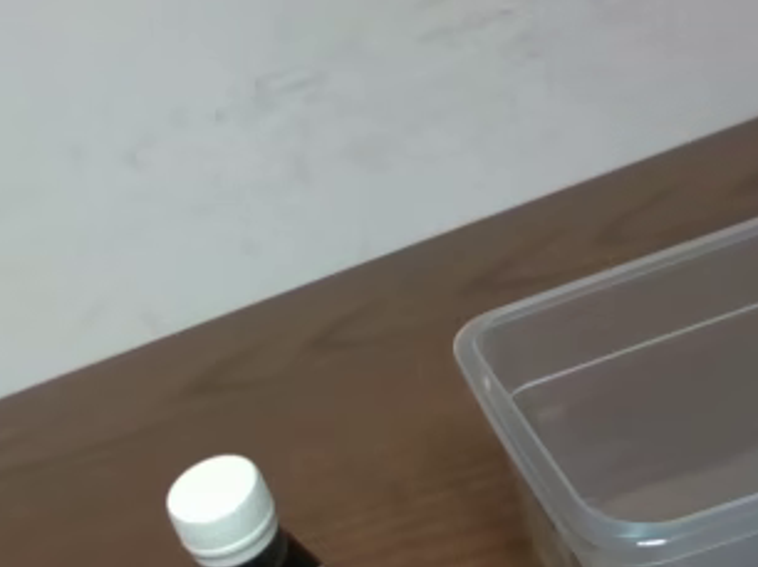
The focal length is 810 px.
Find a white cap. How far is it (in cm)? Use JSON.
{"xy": [221, 498], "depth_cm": 23.7}
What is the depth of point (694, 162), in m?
0.587
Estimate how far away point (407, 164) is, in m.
0.589
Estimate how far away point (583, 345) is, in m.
0.309
